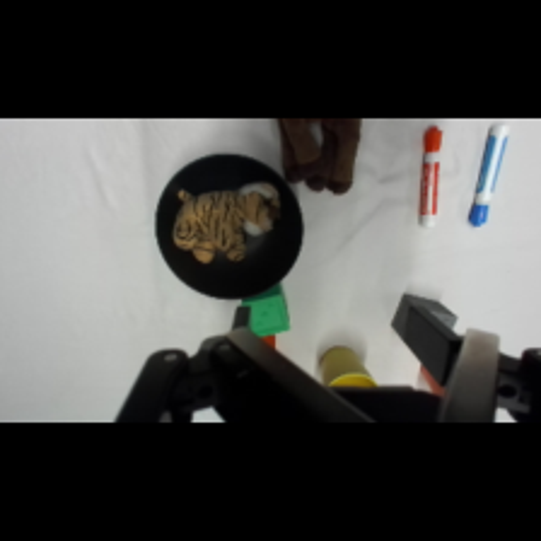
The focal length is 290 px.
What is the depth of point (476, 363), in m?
0.09
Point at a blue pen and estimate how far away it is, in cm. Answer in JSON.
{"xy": [498, 138], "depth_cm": 37.0}
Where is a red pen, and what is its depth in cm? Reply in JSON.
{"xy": [433, 138], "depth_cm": 36.8}
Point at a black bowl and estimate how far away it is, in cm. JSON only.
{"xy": [271, 257], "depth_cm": 40.2}
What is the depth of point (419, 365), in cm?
48.6
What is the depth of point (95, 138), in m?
0.37
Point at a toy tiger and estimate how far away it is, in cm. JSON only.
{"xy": [206, 223], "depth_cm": 34.2}
